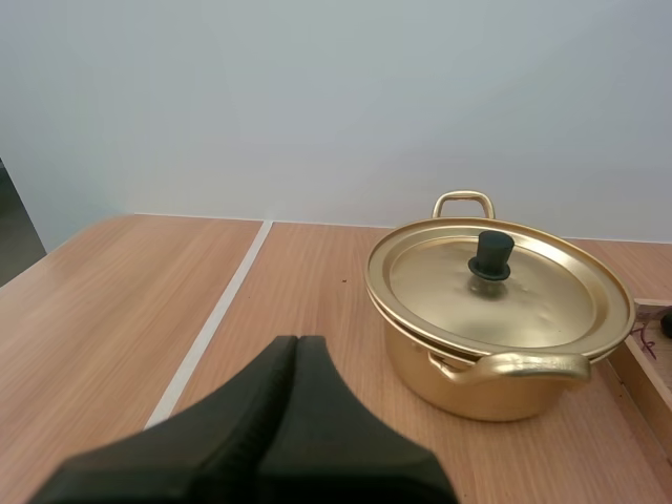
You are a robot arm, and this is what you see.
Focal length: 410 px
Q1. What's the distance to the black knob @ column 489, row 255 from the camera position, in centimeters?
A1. 26.3 cm

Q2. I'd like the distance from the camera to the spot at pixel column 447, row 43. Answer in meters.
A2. 0.390 m

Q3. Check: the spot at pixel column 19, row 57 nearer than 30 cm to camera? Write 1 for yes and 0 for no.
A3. 0

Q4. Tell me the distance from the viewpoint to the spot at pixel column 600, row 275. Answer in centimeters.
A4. 28.0 cm

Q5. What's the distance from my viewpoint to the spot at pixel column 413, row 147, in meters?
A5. 0.445 m

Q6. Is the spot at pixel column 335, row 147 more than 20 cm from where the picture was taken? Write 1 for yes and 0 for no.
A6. 1

